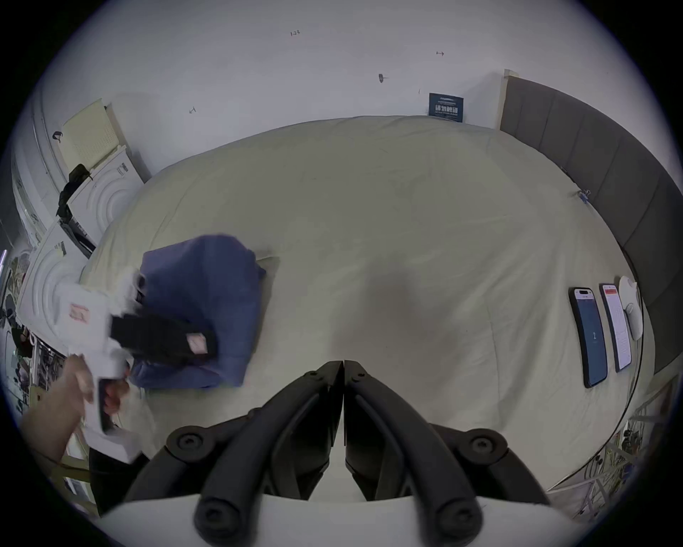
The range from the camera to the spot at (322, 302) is 8.5 inches.
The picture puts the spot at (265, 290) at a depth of 9.1 inches.
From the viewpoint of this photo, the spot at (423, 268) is 8.7 inches away.
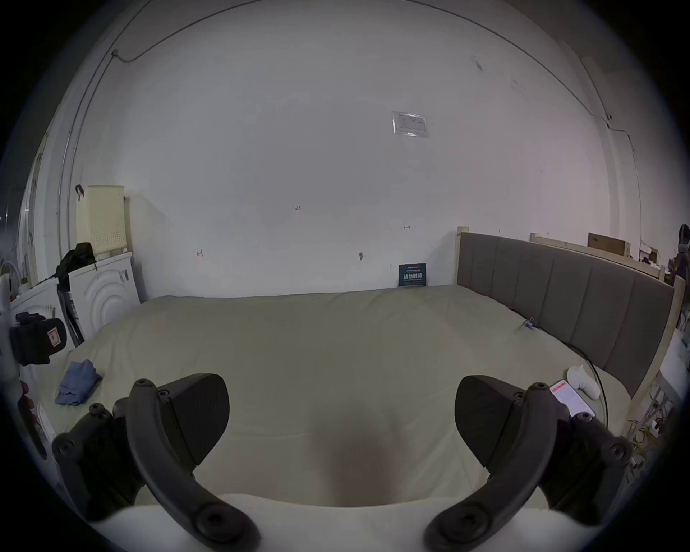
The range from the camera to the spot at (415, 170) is 40.3 inches.
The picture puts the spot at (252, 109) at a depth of 33.2 inches.
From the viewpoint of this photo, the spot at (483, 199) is 42.9 inches away.
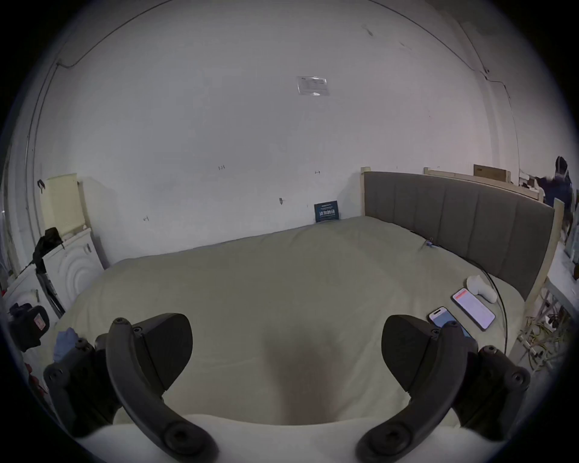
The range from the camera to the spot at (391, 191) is 32.2 inches.
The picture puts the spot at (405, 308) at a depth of 14.1 inches.
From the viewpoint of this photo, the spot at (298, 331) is 14.6 inches away.
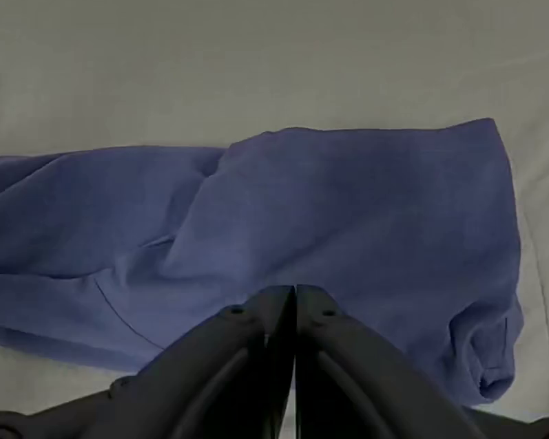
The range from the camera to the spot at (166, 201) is 8.3 inches.
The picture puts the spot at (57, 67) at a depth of 13.3 inches.
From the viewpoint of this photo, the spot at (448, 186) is 7.6 inches away.
